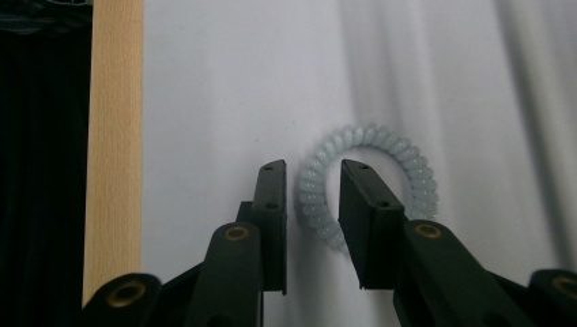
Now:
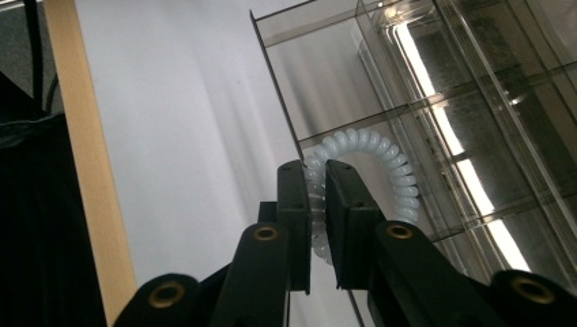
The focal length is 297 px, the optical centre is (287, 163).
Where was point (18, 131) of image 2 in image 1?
[31, 14]
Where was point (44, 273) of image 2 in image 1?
[12, 228]
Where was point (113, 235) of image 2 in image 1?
[123, 198]
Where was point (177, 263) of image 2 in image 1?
hidden
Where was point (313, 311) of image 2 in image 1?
out of view
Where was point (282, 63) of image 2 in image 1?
out of view
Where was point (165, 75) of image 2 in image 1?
out of view
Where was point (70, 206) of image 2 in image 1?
[77, 137]
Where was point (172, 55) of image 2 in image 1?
out of view
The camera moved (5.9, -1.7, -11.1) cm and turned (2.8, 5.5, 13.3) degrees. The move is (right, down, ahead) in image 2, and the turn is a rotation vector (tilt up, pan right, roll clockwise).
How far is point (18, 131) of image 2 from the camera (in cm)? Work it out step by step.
Same point in image 1: (31, 14)
Lens distortion: small
Corrected for the turn = (31, 14) rotated by (-2.8, -5.5, -13.3) degrees = (-47, 89)
Shift in x = -47 − 18 = -65 px
Pixels from centre = -47 − 287 = -334 px
Depth = (focal length × move right − pixels from centre × move ahead) / shift = (297 × 5.9 − (-334) × (-11.1)) / (-65) = (1752.3 − 3707.4) / (-65) = -1955.1 / (-65) = 30.1 cm
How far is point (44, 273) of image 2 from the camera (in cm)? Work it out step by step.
Same point in image 1: (12, 228)
Lens distortion: small
Corrected for the turn = (12, 228) rotated by (-2.8, -5.5, -13.3) degrees = (-24, 324)
Shift in x = -24 − 44 = -68 px
Pixels from centre = -24 − 287 = -311 px
Depth = (focal length × move right − pixels from centre × move ahead) / shift = (297 × 5.9 − (-311) × (-11.1)) / (-68) = (1752.3 − 3452.1) / (-68) = -1699.8 / (-68) = 25.0 cm
